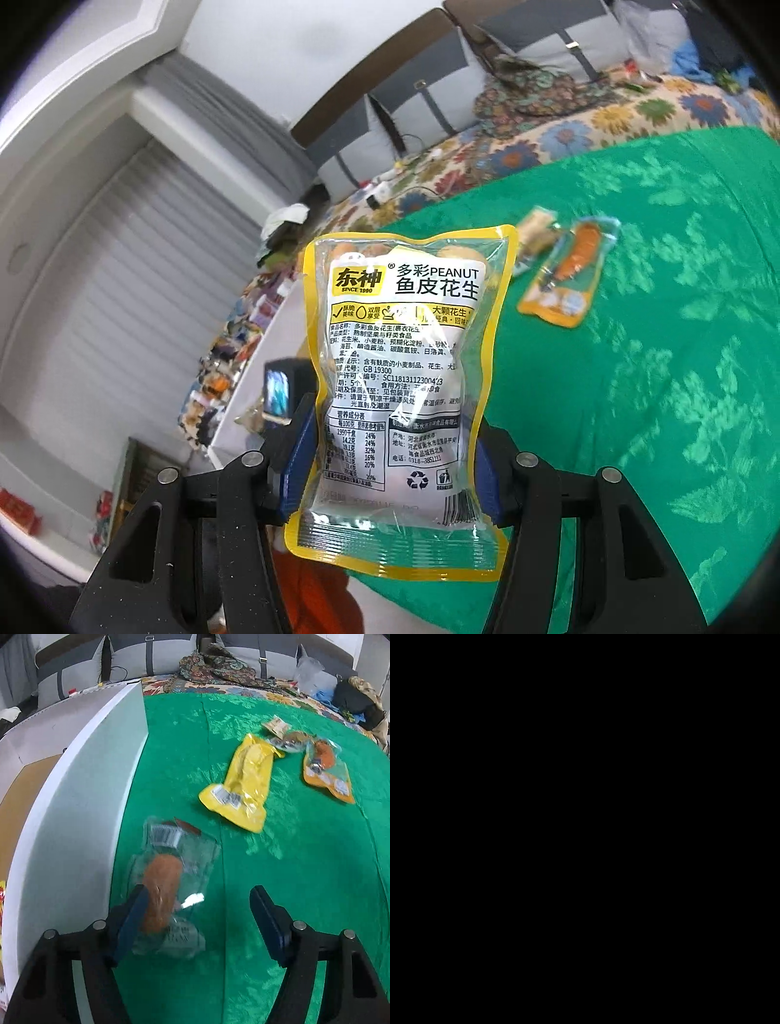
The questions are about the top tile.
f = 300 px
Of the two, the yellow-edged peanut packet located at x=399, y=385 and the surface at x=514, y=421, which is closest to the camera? That's the yellow-edged peanut packet located at x=399, y=385.
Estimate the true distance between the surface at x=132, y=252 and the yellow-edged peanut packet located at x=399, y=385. 3320 mm
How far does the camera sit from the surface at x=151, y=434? It's roughly 2141 mm from the lens.
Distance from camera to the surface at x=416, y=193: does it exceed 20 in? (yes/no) Yes
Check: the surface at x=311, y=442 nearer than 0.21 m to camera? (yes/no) Yes
